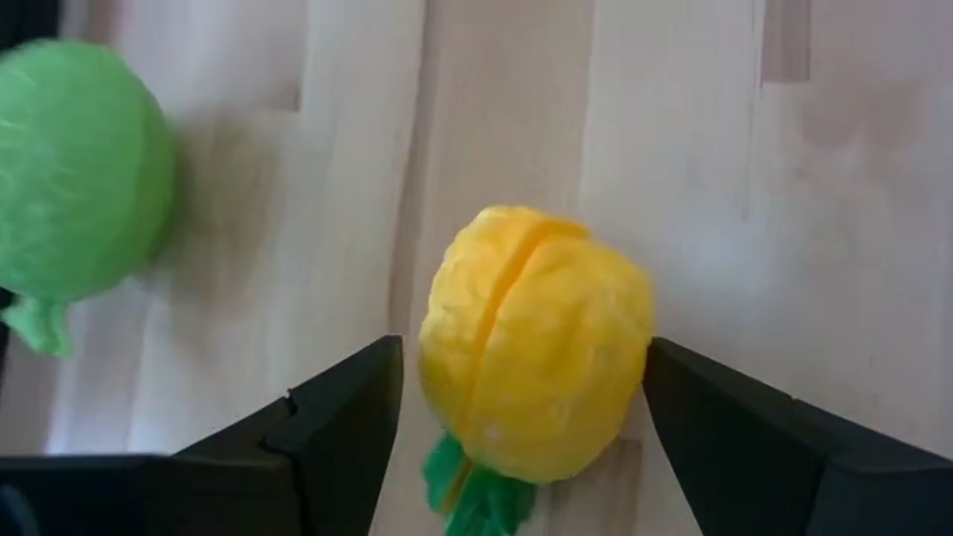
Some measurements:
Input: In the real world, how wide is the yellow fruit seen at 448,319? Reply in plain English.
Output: The physical width of the yellow fruit seen at 448,319 comes out to 4.8cm.
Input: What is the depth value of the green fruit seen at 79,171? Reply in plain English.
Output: The distance between the lens and the green fruit seen at 79,171 is 11.7cm.
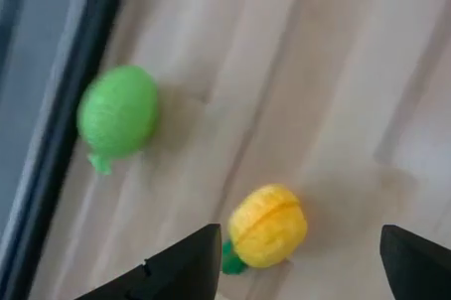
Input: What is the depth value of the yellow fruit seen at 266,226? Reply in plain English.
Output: The distance between the lens and the yellow fruit seen at 266,226 is 20.5cm.
